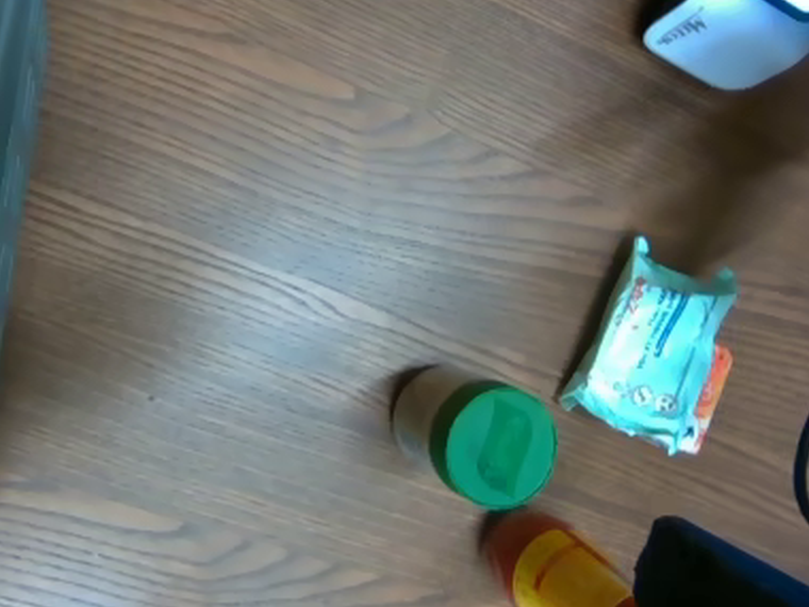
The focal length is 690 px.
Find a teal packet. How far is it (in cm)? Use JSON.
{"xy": [639, 378], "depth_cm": 44.3}
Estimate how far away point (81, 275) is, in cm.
39.7
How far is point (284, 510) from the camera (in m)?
0.430
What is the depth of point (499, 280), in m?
0.455
